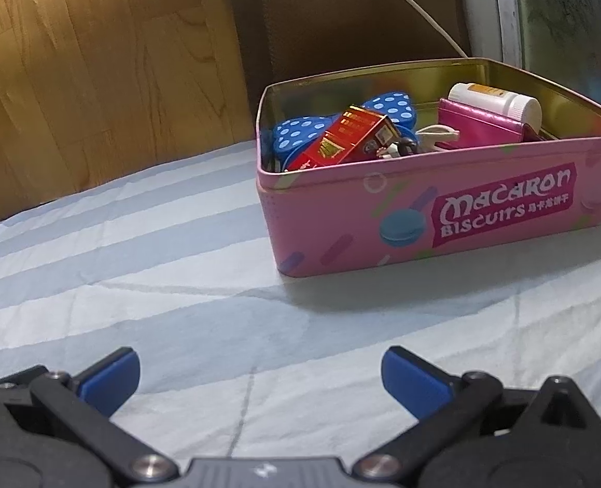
What's the distance from my viewpoint to the surface at (x=537, y=377)? -> about 15.6 cm
How far is the surface at (x=26, y=121) from me, looking through this camera? -> about 44.8 cm
Depth to the surface at (x=203, y=438), please. -> about 16.1 cm
